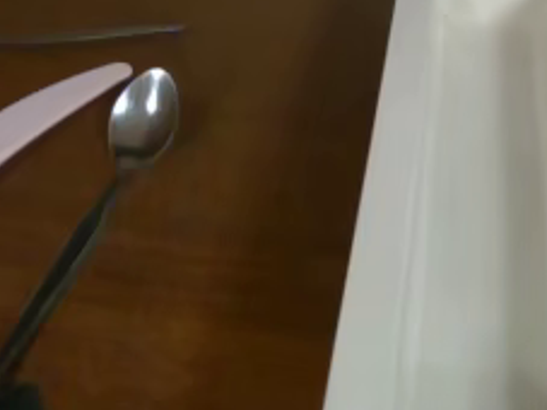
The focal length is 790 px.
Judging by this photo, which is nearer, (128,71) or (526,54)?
(128,71)

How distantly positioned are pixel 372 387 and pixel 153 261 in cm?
11.6

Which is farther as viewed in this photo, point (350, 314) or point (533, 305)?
point (533, 305)

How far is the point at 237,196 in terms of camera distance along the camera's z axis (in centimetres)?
31.7

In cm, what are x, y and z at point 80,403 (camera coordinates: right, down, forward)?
(-5.6, 5.9, 25.6)

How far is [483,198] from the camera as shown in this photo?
1.060ft

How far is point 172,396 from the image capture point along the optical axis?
0.846 feet

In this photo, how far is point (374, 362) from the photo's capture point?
0.21 m

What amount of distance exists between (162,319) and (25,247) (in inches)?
2.26

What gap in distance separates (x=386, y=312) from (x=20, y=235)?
0.14 meters

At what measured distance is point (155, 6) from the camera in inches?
15.85

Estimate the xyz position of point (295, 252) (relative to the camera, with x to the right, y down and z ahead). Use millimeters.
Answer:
(9, 17, 299)

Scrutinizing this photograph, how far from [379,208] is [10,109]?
170 millimetres

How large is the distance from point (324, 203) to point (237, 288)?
0.05 m

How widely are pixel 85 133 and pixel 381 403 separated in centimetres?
18.7

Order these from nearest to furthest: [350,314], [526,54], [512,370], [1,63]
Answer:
[350,314]
[512,370]
[1,63]
[526,54]

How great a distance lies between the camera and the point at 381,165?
0.25m

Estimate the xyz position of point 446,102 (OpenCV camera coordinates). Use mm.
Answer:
(83, -49, 365)

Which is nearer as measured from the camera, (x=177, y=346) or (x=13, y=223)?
(x=177, y=346)

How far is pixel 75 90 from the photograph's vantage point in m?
0.35

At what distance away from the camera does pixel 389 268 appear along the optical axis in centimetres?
22.8

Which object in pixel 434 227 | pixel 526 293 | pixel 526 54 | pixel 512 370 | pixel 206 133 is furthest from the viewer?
pixel 526 54

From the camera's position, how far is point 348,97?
363 millimetres
